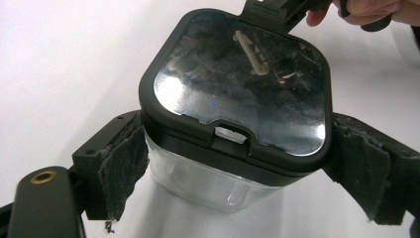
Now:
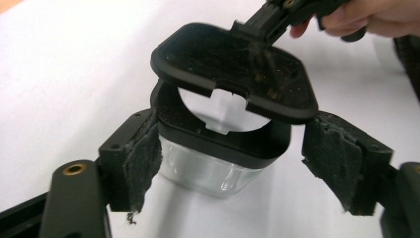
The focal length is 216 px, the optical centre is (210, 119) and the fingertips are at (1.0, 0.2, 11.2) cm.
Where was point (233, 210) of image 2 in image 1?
[242, 226]
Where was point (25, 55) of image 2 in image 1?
[1, 43]
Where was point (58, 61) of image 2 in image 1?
[41, 51]
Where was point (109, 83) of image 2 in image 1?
[100, 77]
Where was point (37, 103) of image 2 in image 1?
[13, 99]
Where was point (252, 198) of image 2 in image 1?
[263, 212]
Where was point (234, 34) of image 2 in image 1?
[246, 20]
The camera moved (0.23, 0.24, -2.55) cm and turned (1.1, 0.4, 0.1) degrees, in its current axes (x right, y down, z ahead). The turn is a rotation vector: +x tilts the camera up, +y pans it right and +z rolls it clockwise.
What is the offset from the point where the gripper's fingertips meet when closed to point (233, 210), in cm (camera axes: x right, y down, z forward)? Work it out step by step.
In image 1: (242, 226)
Lens distortion: small
Corrected for the turn = (242, 226) rotated by (-1.1, -0.4, -0.1) degrees = (241, 231)
Disparity in y = 231 - 210 = 21 px
Pixels from centre = 231 - 119 = 112 px
Depth = (focal length × move down - pixels from centre × move ahead) / disparity = (216 × 0.24 - 112 × (-2.55)) / 21 = (51.84 - (-285.6)) / 21 = 337.44 / 21 = 16.1 cm
Right of the camera = (x - centre x) × depth / focal length = (233 - 210) × 16.1 / 216 = 1.7 cm
Down from the camera = (y - centre y) × depth / focal length = (210 - 119) × 16.1 / 216 = 6.8 cm
Offset = (right, down, depth) - fingertips = (1.7, 6.8, 16.1) - (1.0, 0.2, 11.2) = (0.7, 6.6, 4.9) cm
Between the fingers? no
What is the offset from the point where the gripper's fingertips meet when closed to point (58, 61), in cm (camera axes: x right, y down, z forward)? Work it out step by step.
In image 1: (41, 51)
Lens distortion: small
Corrected for the turn = (41, 51) rotated by (-1.1, -0.4, -0.1) degrees = (39, 55)
Disparity in x = 39 - 58 = -19 px
Pixels from centre = 39 - 210 = -171 px
Depth = (focal length × move right - pixels from centre × move ahead) / disparity = (216 × 0.23 - (-171) × (-2.55)) / (-19) = (49.68 - 436.05) / (-19) = -386.37 / (-19) = 20.3 cm
Right of the camera = (x - centre x) × depth / focal length = (58 - 210) × 20.3 / 216 = -14.3 cm
Down from the camera = (y - centre y) × depth / focal length = (61 - 119) × 20.3 / 216 = -5.5 cm
Offset = (right, down, depth) - fingertips = (-14.3, -5.5, 20.3) - (1.0, 0.2, 11.2) = (-15.3, -5.7, 9.1) cm
Between the fingers? no
